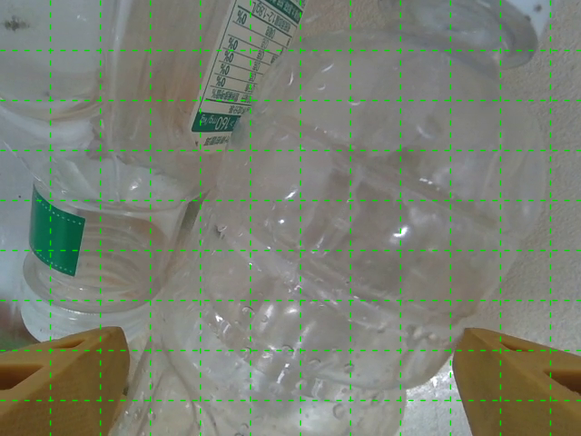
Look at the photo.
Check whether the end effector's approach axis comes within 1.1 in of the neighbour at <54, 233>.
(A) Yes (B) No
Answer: B
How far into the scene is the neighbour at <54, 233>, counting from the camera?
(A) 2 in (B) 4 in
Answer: B
